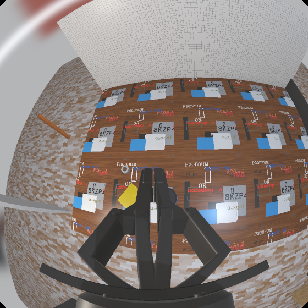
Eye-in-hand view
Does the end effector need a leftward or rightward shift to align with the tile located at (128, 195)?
left

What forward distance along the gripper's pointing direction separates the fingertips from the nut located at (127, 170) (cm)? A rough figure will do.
35 centimeters

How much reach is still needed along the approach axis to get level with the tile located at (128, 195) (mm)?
277 millimeters

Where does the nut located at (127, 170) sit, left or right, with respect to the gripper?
left

